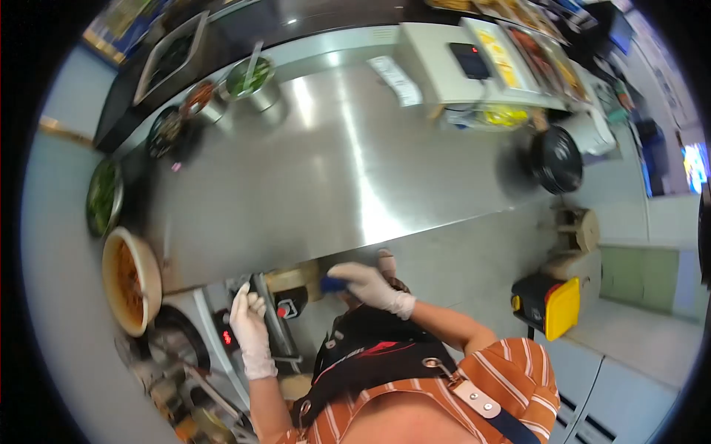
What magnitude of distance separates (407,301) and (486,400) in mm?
277

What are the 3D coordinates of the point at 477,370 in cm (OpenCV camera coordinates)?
(12.9, 16.4, 21.5)

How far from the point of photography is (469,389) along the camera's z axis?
19.7 cm

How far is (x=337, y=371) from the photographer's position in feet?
0.998

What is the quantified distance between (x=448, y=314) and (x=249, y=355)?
1.294 feet

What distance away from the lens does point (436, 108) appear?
508 mm

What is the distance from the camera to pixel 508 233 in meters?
1.324

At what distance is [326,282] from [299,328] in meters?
1.021

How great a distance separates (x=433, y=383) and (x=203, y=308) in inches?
25.55

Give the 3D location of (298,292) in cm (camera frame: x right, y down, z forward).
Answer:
(-36.1, 30.1, 109.1)

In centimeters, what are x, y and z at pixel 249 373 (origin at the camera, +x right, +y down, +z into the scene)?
(-22.1, 25.7, 31.6)

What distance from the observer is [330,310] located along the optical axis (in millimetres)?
1267

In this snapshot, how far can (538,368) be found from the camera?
180 millimetres

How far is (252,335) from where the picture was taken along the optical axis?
0.343 metres

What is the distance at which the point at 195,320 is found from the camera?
1.670 ft

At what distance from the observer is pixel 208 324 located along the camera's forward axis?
52.0cm

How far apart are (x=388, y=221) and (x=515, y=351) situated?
1.203 metres
